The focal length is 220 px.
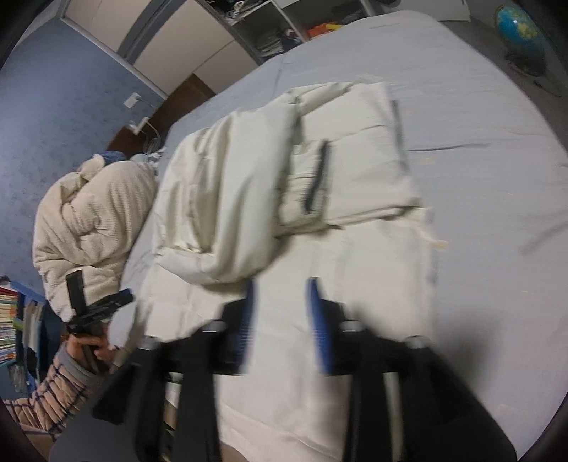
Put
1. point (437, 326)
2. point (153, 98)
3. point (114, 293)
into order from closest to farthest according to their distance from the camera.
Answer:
1. point (437, 326)
2. point (114, 293)
3. point (153, 98)

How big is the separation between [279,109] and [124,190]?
77.9cm

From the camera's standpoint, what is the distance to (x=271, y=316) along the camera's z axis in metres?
0.22

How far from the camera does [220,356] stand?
0.07 meters

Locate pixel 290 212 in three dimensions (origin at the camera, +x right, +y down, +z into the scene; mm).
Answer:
(10, -21, 243)

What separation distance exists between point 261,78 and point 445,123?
754 mm

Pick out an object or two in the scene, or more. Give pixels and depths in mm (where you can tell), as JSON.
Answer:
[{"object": "globe", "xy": [519, 28]}, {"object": "jacket", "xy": [348, 156], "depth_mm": 238}, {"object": "plaid sleeve", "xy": [56, 388]}]

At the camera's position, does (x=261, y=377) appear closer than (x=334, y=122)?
Yes

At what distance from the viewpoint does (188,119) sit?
1.09m

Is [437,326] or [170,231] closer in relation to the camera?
[437,326]

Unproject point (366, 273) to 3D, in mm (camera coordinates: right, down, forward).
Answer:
(76, 37, 184)

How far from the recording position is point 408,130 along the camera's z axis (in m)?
0.26

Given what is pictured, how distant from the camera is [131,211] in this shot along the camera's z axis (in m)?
0.76

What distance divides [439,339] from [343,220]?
0.17 metres

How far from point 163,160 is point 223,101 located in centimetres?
49.5

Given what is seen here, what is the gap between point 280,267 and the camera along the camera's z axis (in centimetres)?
25.8

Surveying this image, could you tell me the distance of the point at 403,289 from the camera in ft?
0.52

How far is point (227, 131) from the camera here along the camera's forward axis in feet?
0.96
